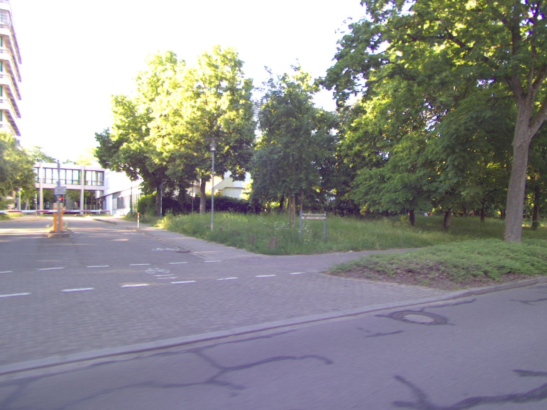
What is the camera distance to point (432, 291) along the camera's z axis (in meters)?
7.43

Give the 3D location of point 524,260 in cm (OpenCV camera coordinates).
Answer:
(652, 140, 1010)

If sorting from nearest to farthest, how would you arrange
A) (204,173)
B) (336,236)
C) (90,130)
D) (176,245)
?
(176,245) → (336,236) → (204,173) → (90,130)

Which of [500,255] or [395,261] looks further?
[500,255]

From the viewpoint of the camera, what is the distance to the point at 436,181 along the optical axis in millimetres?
18485

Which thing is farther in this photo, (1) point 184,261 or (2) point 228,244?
(2) point 228,244

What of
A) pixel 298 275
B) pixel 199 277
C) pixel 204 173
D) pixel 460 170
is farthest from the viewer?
pixel 204 173

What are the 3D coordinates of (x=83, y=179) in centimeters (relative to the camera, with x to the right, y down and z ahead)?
(-4021, -526, 7660)

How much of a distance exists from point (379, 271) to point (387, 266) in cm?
21

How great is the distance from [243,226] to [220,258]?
5137 mm

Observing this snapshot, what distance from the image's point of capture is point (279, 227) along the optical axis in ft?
42.9

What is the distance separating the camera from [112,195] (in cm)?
6633

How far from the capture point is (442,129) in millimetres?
18499

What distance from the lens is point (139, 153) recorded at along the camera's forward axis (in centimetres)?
2708

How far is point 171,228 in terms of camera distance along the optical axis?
19.6 m

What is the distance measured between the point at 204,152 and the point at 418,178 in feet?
41.5

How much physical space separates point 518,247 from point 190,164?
60.7 ft

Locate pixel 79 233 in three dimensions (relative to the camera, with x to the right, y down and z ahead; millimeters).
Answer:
(-8485, 1181, 15809)

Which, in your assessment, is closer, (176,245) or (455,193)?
(176,245)

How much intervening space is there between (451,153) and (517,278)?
8.78 metres

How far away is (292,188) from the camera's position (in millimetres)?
15658

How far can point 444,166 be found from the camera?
19.1 metres

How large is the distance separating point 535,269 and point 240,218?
1114 centimetres
